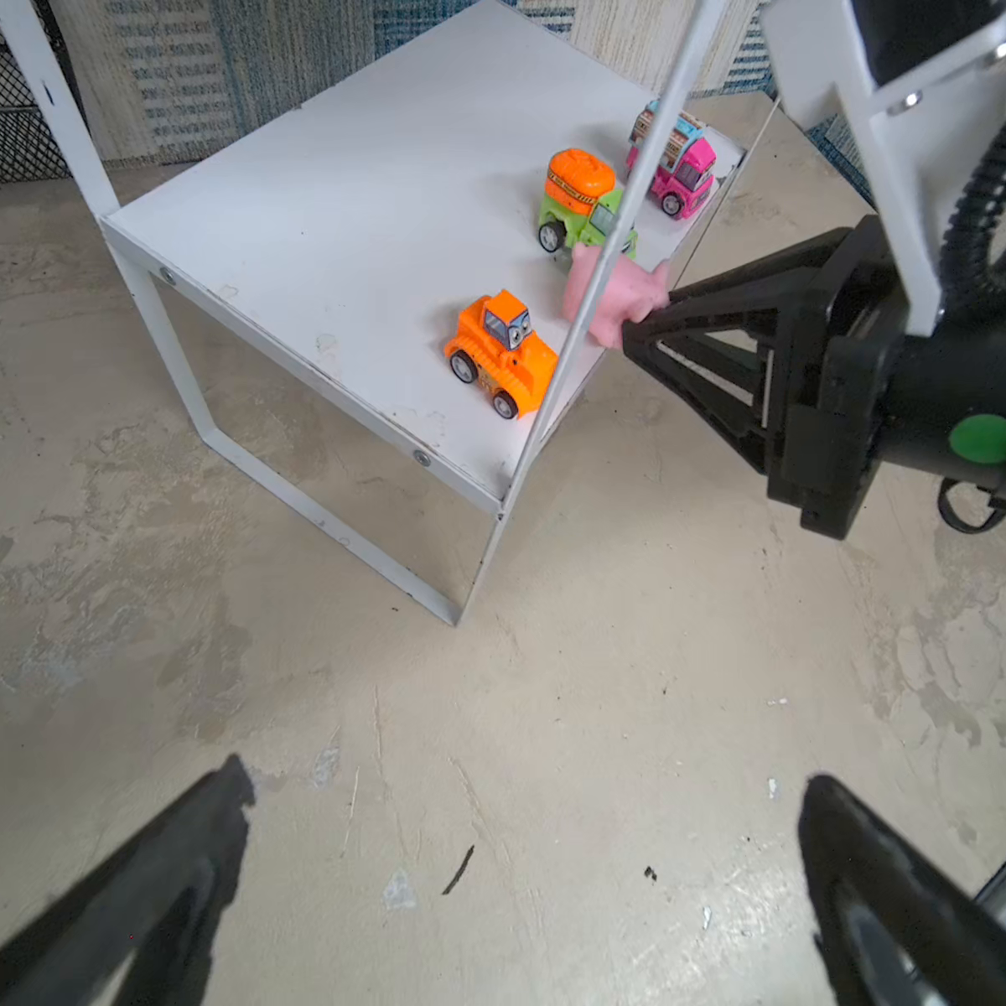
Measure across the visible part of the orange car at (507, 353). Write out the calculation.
Actual size ≈ 3.3 cm
Edges: (465, 382), (536, 334)
Size in pixels = sqrt((536 - 465)^2 + (382 - 334)^2) = 86 px
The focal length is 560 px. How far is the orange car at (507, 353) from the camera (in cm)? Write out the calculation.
Distance from the camera = focal length * actual size / size in pixels = 560 * 3.3 / 86 = 21.5 cm
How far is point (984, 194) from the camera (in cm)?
13.3
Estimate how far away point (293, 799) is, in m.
0.295
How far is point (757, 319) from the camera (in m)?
0.184
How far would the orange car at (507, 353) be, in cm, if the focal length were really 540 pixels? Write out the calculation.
Distance from the camera = focal length * actual size / size in pixels = 540 * 3.3 / 86 = 20.7 cm
